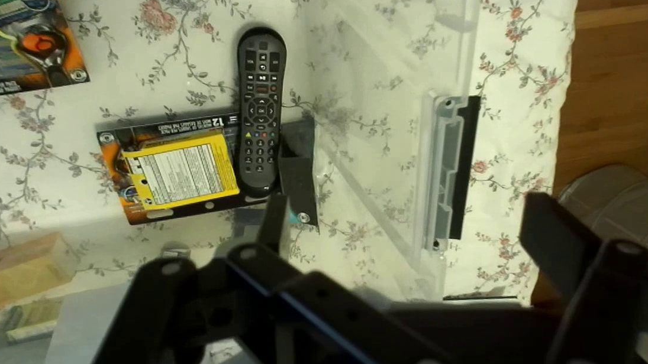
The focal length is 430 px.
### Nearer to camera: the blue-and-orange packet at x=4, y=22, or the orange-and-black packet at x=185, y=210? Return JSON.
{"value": "blue-and-orange packet"}

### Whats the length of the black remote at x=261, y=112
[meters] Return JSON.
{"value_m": 0.198}

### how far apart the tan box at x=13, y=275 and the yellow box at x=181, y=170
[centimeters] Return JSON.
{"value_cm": 24.1}

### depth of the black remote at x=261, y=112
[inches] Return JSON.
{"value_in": 19.0}

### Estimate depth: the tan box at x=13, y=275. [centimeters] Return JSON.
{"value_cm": 51.2}

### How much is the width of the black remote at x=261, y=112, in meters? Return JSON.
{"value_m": 0.046}

